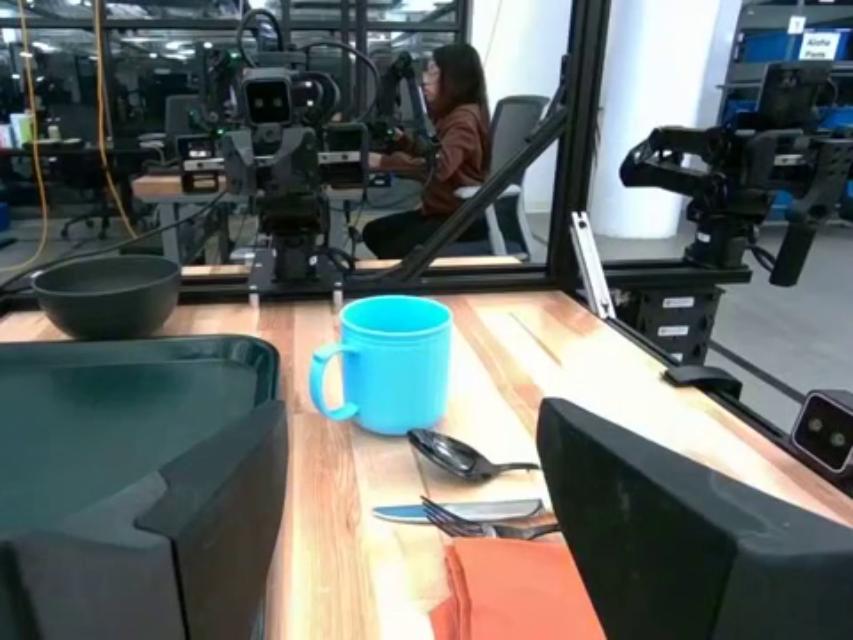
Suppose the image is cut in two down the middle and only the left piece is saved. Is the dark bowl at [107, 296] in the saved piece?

yes

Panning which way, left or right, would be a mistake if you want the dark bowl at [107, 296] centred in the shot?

right

